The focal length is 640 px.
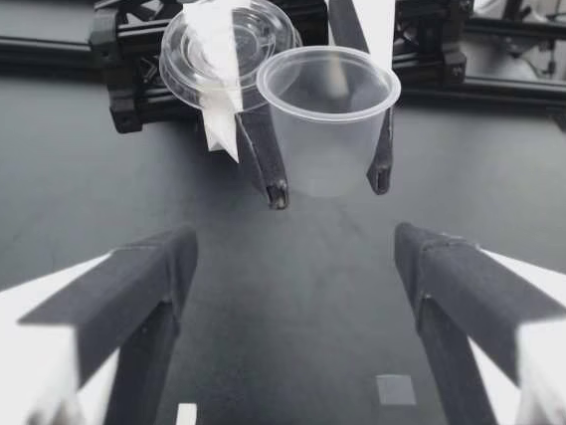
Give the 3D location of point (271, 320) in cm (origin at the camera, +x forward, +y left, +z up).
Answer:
(35.8, 0.7, -6.1)

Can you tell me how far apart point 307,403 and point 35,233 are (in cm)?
20.0

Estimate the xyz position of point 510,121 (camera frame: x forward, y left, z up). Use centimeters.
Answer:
(55.4, -20.2, 8.0)

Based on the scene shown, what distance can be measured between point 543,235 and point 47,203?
336 mm

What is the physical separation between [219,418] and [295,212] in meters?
0.16

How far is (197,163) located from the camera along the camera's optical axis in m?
0.47

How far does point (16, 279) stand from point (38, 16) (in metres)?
0.36

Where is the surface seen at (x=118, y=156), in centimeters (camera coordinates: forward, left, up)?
(46.6, 11.9, 4.1)

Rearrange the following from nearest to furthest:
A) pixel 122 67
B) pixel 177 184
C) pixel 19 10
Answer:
pixel 122 67 → pixel 177 184 → pixel 19 10

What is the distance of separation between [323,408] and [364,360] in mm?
39

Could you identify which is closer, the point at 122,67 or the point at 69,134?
the point at 122,67

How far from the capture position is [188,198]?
43.5cm

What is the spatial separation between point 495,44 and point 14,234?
0.53m

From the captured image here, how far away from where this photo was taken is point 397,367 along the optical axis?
1.115 ft

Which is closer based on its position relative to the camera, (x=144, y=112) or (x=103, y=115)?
(x=144, y=112)

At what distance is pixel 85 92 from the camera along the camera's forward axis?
0.53m

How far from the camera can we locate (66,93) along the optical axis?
527 mm

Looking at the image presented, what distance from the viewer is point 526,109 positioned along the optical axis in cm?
57.4

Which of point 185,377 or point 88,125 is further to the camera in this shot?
point 88,125

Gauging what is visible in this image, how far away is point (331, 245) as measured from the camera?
16.14 inches

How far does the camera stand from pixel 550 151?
52.1 cm

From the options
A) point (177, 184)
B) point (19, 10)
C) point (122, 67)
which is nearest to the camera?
point (122, 67)

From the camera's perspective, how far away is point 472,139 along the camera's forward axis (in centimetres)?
52.5
